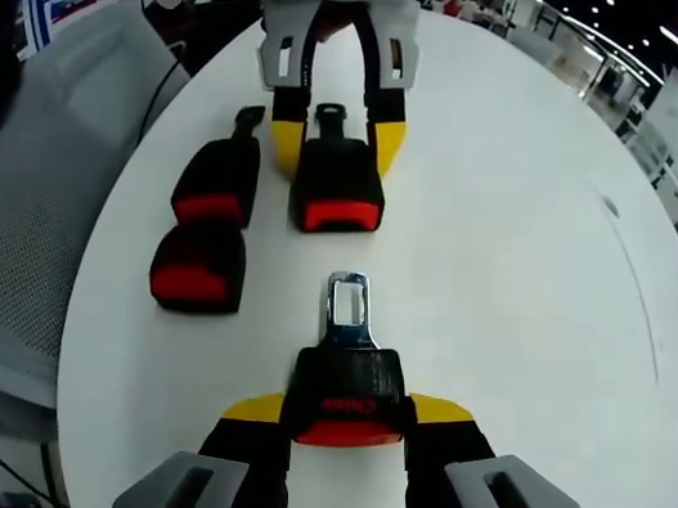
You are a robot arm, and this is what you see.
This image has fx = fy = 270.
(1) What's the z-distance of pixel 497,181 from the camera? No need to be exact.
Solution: 22 cm, roughly.
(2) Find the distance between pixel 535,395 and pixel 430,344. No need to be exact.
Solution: approx 9 cm
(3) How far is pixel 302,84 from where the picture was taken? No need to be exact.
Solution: Around 15 cm.
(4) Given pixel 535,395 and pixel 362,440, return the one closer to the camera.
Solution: Pixel 362,440 is nearer.
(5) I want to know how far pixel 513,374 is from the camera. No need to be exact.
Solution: Close to 13 cm.
